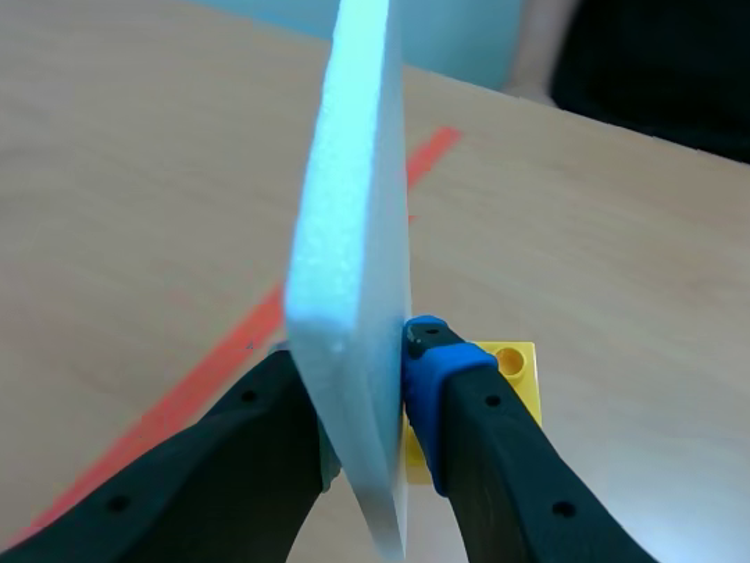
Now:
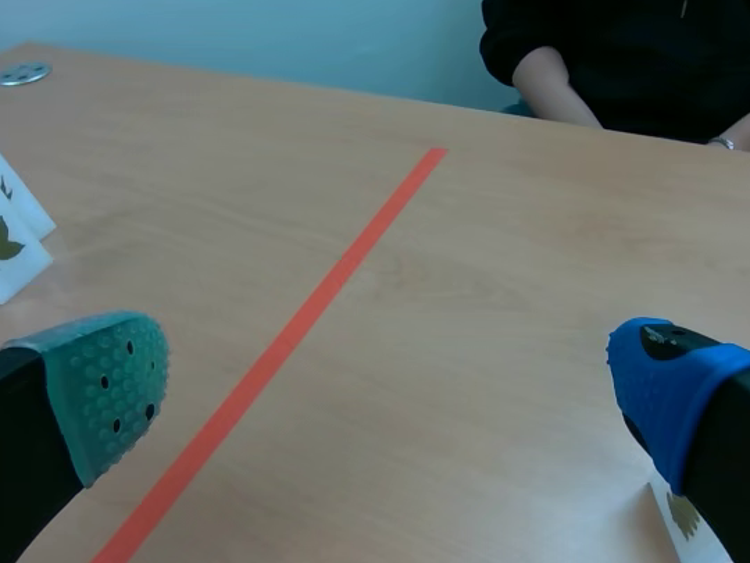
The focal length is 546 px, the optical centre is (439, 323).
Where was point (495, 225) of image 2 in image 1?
[523, 236]
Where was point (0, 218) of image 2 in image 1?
out of view
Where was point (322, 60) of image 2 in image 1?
[311, 21]
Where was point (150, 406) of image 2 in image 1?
on the gripper
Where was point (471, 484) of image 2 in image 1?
out of view
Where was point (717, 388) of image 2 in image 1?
on the gripper
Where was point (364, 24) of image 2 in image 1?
out of view
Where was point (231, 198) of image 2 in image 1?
[173, 156]
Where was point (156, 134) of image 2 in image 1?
[85, 64]
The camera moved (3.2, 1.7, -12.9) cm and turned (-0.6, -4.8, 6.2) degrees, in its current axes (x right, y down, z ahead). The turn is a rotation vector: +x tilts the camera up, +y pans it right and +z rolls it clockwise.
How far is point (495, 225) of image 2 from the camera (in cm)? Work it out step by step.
Match in image 1: (523, 236)
Lens distortion: small
With the camera's turn undone = (523, 236) rotated by (0.6, 4.8, -6.2) degrees = (560, 217)
Disparity in x = 560 - 495 = 65 px
Pixels from centre = 560 - 439 = 121 px
Depth = (focal length · move right - pixels from centre · move ahead) / disparity = (546 · 3.2 - 121 · (-12.9)) / 65 = (1747.2 - (-1560.9)) / 65 = 3308.1 / 65 = 50.9 cm
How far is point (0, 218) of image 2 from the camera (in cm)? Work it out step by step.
Match in image 1: out of view, so can't triangulate
Estimated depth ≈ 46.3 cm
